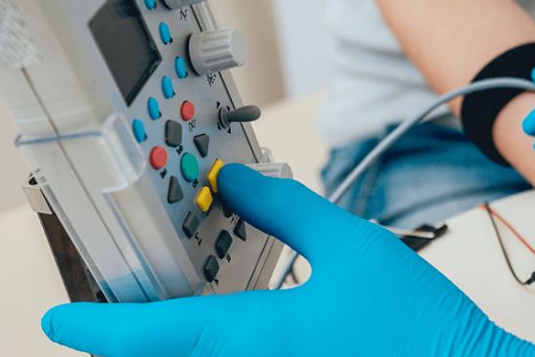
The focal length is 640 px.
Measured point to point, pixel column 475, row 44 and the blue denim jeans at column 420, row 176 are 130 mm apart.
Seen from the camera, pixel column 89, row 178 lies at a depth of 276 mm.
Seen from the camera, the gray cable at column 398, row 135 lies at a depth of 464 mm.
From where the picture was taken, the blue denim jeans is about 571 mm away.
Relative to the camera, pixel column 475, row 44 sits at a depth of 514 mm.
Pixel column 32, row 80 has a depth from the camera of 258 mm.
Pixel column 497, row 113 appears at a camera distance of 501 mm.
